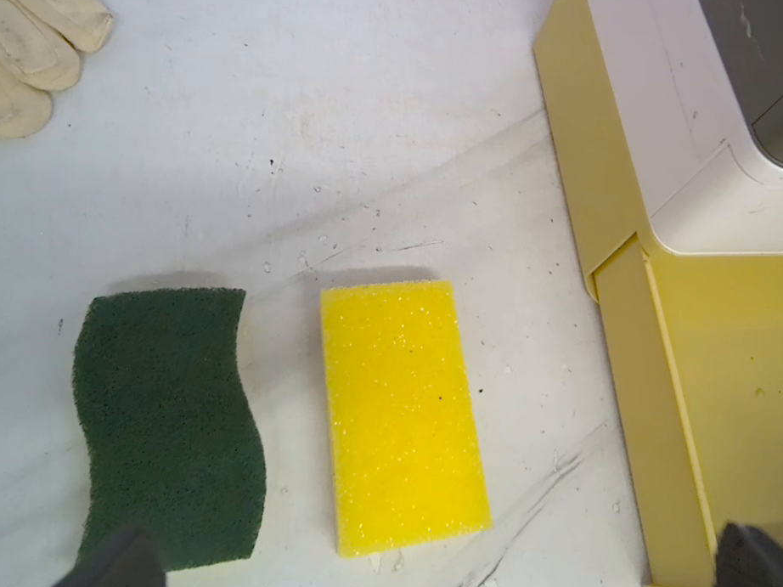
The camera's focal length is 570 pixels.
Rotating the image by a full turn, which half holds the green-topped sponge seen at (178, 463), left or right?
left
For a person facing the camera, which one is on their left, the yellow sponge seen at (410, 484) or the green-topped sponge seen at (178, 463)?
the yellow sponge
